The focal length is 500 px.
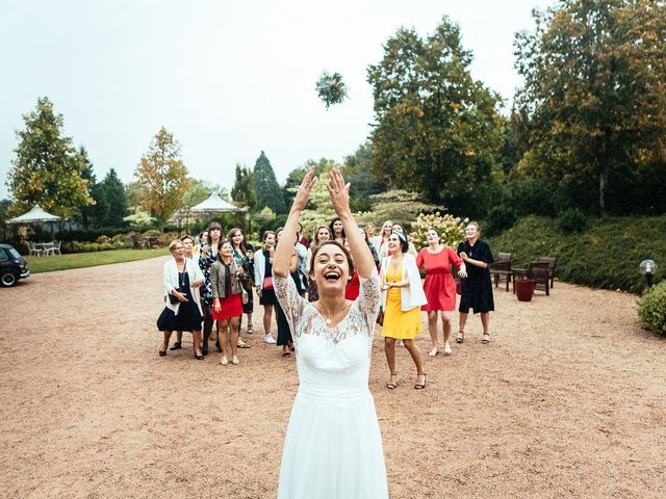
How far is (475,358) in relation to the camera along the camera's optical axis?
8.16m

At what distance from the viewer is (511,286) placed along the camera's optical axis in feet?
57.4

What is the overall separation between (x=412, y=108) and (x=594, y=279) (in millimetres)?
15863

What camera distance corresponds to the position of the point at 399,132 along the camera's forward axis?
3066cm

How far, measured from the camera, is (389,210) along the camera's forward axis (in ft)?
87.8

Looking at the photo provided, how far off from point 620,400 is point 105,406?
639cm

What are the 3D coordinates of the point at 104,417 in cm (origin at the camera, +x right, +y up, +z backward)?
(-270, -199, -587)

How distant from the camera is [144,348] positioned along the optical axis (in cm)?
917

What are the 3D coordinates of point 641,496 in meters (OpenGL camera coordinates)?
(2.48, -1.98, -3.98)

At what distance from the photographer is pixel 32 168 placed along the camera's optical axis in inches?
1393

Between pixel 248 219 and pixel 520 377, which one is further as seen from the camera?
pixel 248 219

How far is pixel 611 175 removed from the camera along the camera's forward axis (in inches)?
845

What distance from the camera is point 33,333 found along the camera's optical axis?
10.7 metres

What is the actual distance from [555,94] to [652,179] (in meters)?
5.36

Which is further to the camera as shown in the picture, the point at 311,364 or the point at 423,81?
the point at 423,81

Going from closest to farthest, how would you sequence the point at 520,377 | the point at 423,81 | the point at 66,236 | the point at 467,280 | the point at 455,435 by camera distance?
the point at 455,435 → the point at 520,377 → the point at 467,280 → the point at 423,81 → the point at 66,236

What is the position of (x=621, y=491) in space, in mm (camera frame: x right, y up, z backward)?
(2362, -1979, -4062)

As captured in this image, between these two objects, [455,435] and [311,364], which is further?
[455,435]

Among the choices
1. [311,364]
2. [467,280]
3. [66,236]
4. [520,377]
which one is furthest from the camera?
[66,236]

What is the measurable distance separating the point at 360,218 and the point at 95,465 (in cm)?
2372

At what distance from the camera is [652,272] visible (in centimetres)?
1196

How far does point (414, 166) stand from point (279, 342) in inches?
899

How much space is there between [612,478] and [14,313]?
45.5 ft
